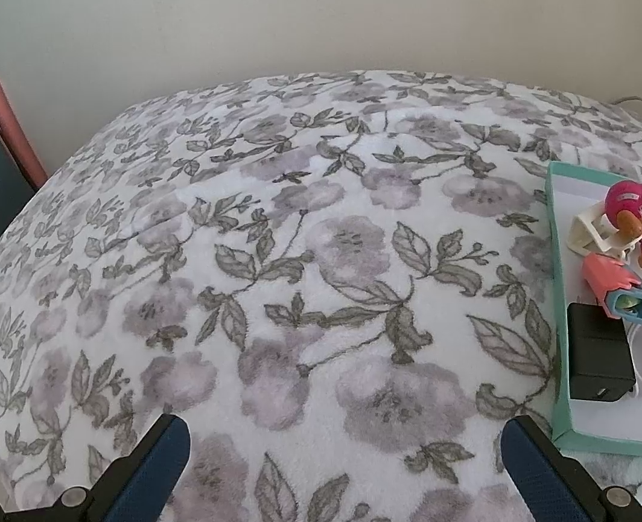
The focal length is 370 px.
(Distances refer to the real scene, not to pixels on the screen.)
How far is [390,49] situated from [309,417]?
0.552m

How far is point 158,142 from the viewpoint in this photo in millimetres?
533

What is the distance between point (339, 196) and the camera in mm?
333

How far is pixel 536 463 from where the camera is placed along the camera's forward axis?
0.240 ft

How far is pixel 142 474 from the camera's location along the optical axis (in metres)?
0.071

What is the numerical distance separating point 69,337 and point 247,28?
58.3 cm

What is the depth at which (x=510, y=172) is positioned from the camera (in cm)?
31.3

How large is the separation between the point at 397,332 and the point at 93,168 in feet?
1.968

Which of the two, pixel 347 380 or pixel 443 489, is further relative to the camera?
pixel 347 380

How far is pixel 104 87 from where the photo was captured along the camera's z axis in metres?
0.798

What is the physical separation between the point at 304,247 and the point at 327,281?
0.042m

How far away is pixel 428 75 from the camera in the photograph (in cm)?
49.3

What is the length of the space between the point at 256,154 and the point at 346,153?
0.111 metres

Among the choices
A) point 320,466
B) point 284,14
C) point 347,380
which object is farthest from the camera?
point 284,14

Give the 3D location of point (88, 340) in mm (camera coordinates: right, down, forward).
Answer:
(-213, 64, 285)

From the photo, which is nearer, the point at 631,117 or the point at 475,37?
the point at 631,117

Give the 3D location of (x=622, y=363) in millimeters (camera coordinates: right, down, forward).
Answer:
(165, 50, 148)

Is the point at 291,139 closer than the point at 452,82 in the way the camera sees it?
Yes

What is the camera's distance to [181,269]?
31.3cm

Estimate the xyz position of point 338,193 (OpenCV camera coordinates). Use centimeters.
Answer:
(1.6, -6.2, 33.5)

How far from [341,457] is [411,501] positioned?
46 mm

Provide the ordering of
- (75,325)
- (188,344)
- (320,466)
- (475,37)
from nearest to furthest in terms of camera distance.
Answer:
1. (320,466)
2. (188,344)
3. (75,325)
4. (475,37)

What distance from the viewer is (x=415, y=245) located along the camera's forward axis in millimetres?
274
